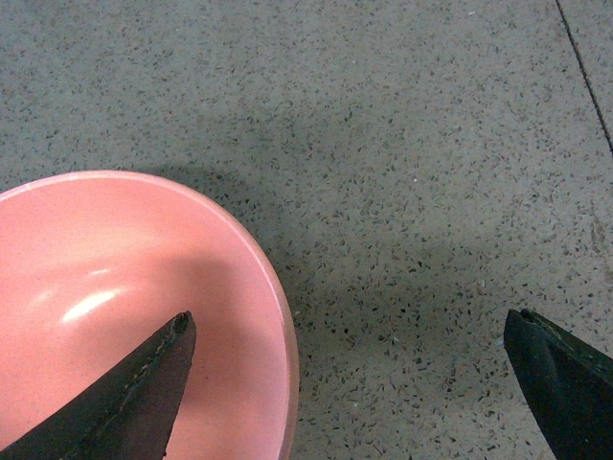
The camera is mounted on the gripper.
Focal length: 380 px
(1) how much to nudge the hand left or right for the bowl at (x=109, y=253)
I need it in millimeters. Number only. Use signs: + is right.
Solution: -92
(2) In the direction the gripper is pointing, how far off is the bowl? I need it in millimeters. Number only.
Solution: 60
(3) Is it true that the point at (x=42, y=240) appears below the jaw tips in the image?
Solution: no
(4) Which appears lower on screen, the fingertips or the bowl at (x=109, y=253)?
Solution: the fingertips
